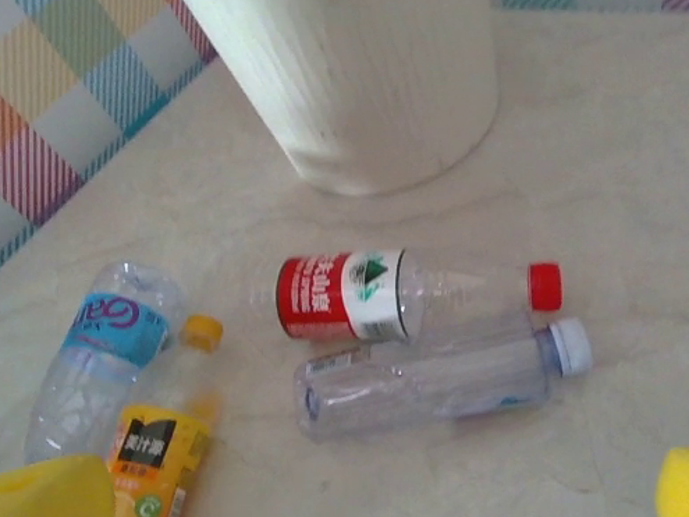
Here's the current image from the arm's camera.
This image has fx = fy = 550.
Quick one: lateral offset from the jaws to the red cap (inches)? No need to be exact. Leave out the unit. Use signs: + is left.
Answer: -4
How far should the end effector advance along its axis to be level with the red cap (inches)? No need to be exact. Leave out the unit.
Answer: 9
